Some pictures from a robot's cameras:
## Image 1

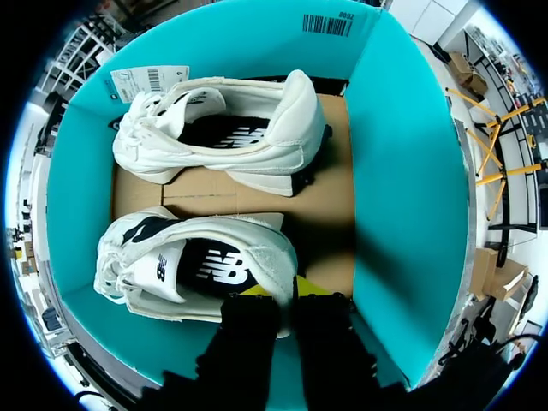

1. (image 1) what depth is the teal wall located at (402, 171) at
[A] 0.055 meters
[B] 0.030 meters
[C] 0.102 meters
C
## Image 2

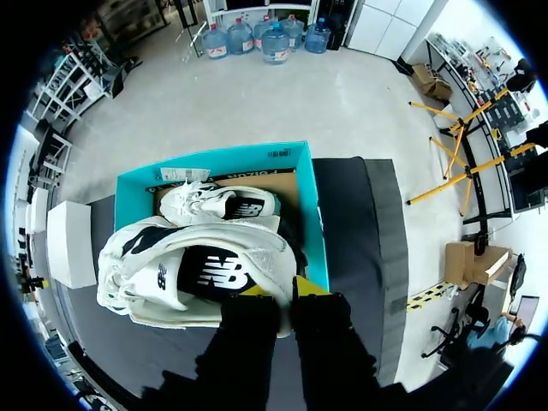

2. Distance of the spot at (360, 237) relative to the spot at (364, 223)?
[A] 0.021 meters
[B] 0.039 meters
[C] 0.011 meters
B
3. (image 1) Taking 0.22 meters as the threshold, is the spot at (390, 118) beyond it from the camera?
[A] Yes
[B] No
B
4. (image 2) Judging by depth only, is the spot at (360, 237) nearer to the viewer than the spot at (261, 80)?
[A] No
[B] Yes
B
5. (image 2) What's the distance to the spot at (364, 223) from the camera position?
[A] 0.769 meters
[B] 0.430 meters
B
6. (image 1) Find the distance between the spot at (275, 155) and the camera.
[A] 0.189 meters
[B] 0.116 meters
B
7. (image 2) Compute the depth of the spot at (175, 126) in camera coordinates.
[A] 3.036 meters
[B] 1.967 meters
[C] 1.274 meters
C
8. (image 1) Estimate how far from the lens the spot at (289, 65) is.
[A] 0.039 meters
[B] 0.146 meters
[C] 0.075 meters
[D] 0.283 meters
B
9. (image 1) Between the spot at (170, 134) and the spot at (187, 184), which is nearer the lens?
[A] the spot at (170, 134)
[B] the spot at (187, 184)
A
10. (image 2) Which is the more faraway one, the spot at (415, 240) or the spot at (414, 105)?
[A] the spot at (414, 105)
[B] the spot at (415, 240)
A
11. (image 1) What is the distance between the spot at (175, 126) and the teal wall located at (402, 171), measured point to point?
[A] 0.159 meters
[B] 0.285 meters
A
